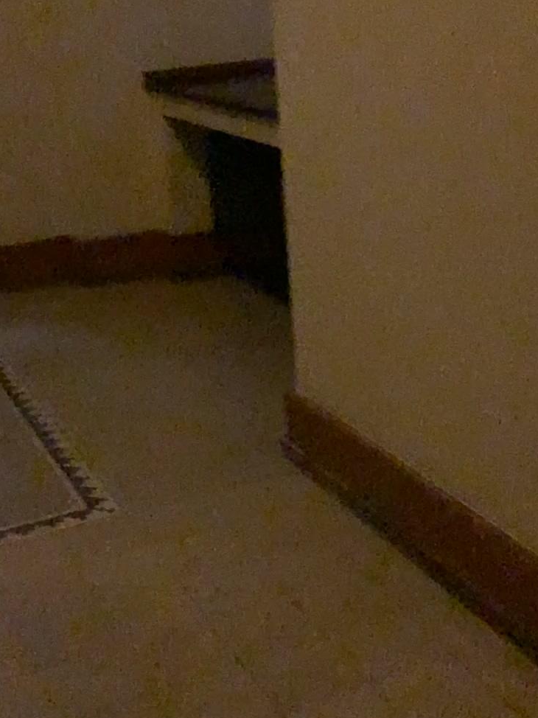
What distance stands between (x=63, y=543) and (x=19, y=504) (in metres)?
0.30

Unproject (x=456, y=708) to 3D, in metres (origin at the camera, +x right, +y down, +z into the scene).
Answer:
(0.37, 0.68, 2.35)

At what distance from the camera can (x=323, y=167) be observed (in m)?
3.07

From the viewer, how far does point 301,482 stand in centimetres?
337

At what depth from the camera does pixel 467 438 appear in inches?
106

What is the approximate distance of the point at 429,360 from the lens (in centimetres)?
276

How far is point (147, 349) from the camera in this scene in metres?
4.49

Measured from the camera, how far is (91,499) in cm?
334

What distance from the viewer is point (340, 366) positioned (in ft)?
10.7

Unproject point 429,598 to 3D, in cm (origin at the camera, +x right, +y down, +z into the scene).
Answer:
(37, 55, 276)

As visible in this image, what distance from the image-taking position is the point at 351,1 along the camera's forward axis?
9.03 feet

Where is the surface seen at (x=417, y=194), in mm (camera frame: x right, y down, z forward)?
(334, -368, 2638)

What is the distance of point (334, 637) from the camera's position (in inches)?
103
